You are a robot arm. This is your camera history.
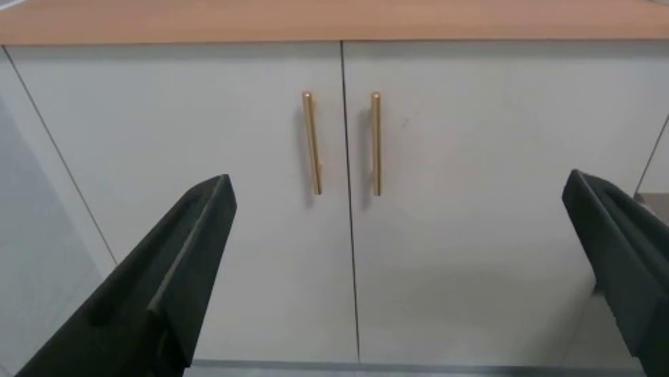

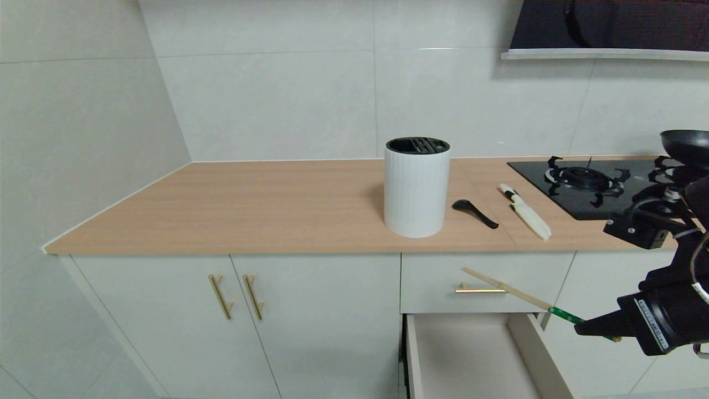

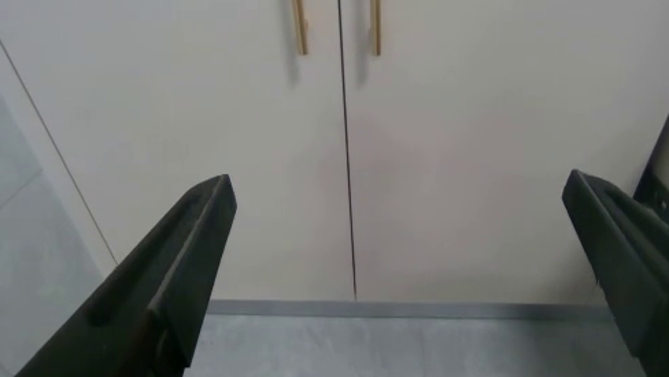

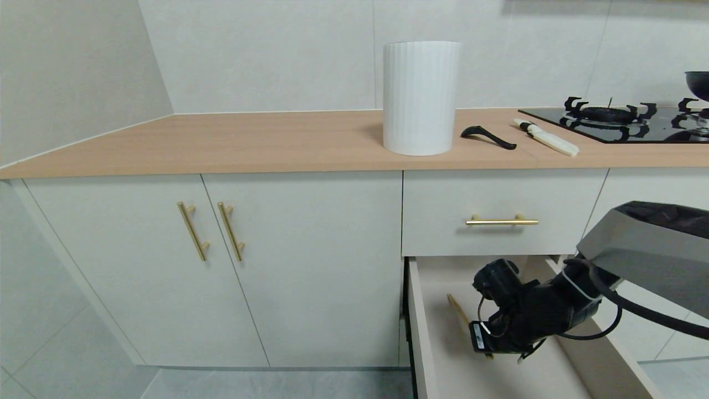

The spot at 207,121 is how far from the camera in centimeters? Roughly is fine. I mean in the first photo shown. ~53 centimeters.
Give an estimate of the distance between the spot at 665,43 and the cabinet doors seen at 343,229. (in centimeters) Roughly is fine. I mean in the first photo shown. ~42 centimeters.
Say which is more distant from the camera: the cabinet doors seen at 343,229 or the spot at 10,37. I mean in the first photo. The cabinet doors seen at 343,229.
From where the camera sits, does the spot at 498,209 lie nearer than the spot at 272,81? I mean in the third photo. No.
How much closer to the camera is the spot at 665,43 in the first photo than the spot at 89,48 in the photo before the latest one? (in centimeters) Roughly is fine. 7 centimeters.
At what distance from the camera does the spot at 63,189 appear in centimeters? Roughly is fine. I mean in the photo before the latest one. ~62 centimeters.
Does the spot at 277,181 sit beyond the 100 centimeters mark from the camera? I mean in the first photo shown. No.
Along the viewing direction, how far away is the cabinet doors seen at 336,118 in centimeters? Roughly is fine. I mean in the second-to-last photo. ~52 centimeters.
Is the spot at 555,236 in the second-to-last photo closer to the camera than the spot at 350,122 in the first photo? No.
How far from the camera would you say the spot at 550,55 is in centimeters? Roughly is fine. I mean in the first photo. ~44 centimeters.
